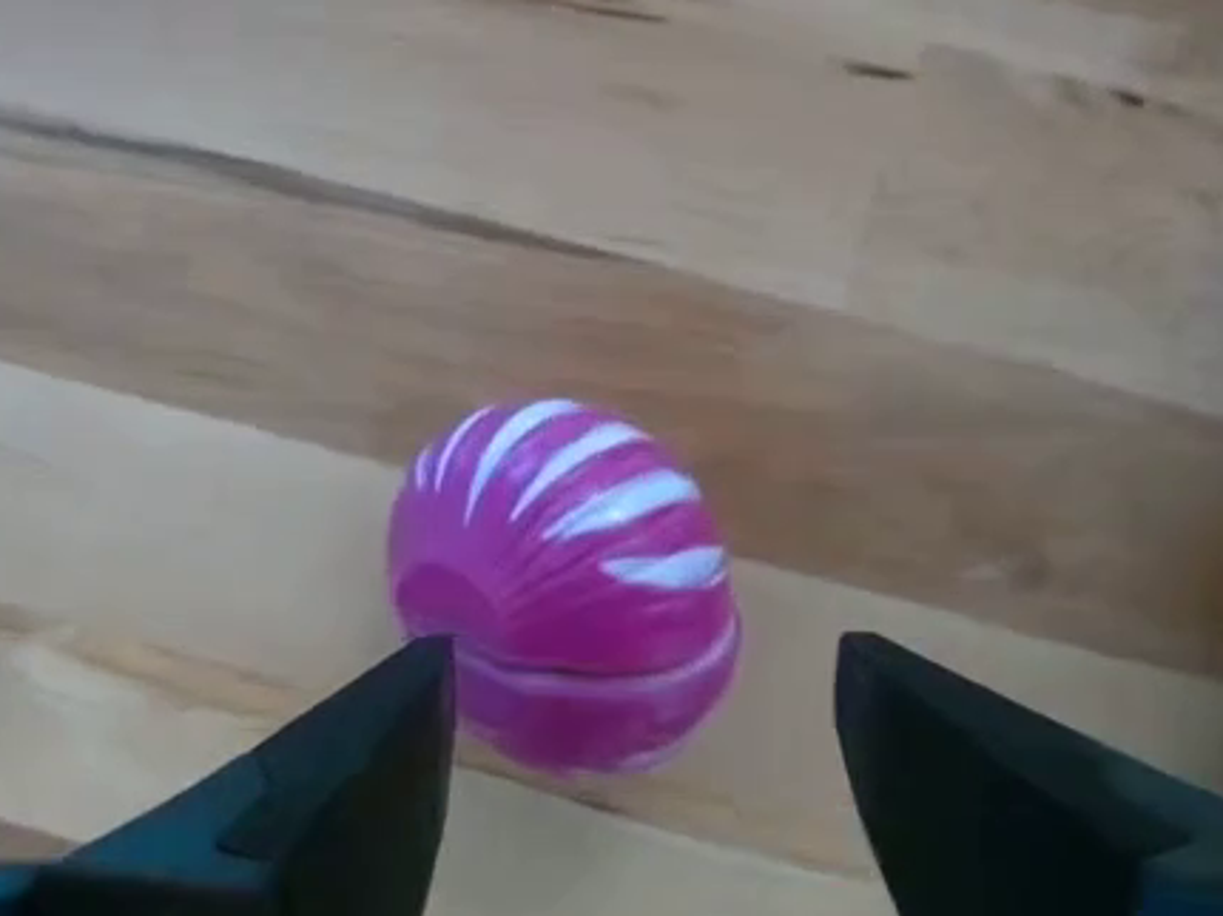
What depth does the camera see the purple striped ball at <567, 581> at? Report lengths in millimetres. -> 115
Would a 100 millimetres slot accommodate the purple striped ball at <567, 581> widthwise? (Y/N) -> Y
